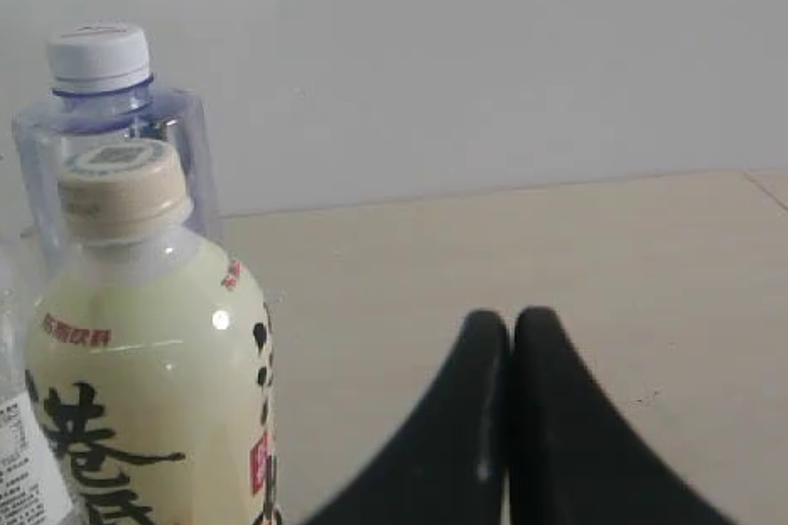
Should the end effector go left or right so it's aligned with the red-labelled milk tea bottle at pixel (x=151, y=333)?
left

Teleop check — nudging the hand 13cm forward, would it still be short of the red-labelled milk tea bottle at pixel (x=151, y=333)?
no

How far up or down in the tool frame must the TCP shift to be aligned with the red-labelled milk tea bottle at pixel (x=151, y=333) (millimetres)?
down: 47mm

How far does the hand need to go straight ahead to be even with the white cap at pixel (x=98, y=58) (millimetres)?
around 175mm

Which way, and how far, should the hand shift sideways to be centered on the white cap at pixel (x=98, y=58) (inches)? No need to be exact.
left: 5in

